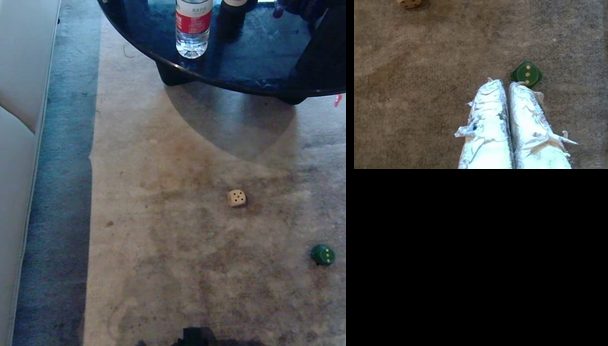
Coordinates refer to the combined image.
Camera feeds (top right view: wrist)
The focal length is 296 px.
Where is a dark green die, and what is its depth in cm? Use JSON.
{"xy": [527, 74], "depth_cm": 60.5}
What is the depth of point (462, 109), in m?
0.652
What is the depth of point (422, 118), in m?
0.651
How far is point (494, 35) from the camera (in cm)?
66.8
